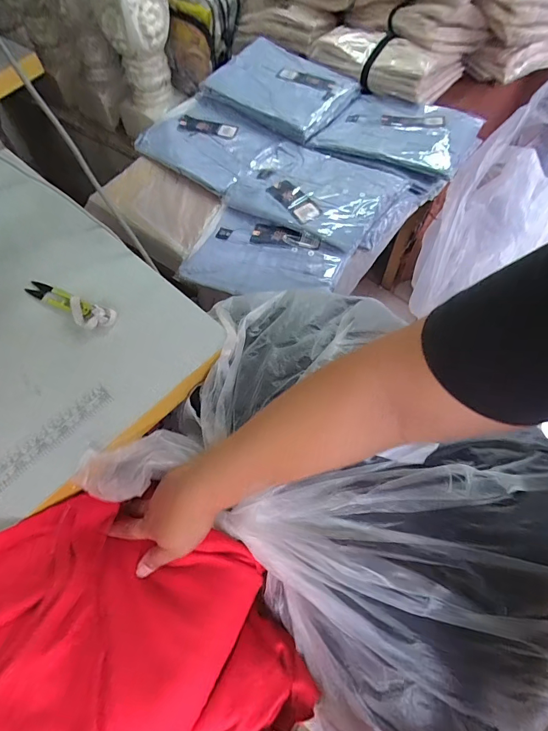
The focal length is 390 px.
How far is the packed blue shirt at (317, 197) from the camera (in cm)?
69.7
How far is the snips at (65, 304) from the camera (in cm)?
47.2
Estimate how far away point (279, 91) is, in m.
0.832
